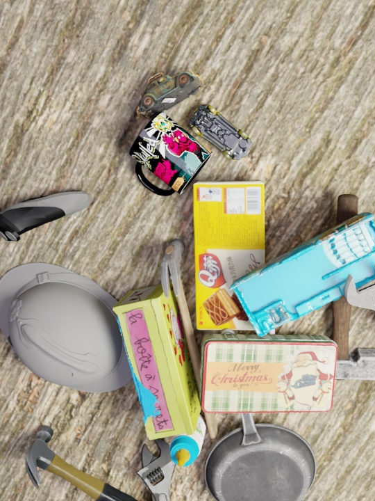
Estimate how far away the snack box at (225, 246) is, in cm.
99.7
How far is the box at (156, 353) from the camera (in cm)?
100.1
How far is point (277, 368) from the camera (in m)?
0.94
